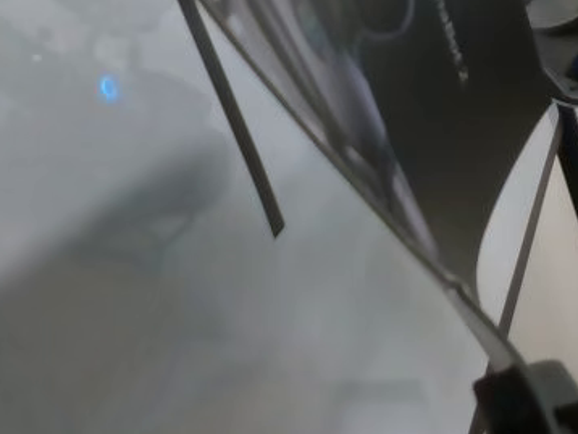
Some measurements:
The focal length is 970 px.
Operator: What's the depth to the spot at column 150, row 425? A rough figure will do. Don't use digits.
Robot: Fifteen inches
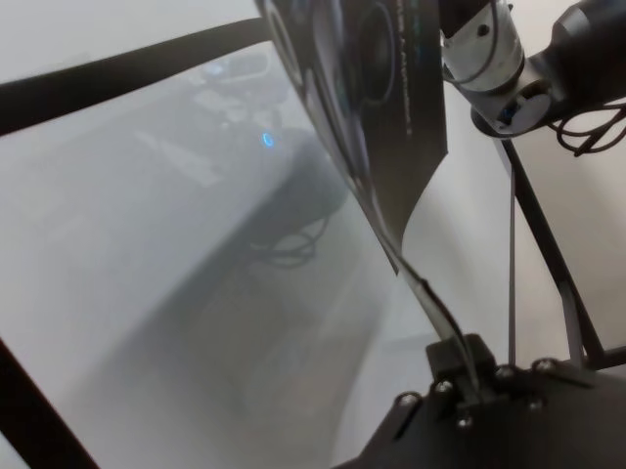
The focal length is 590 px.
Operator: What's the depth to the spot at column 20, row 268? A rough figure will do. Don't use digits.
Robot: Eight inches
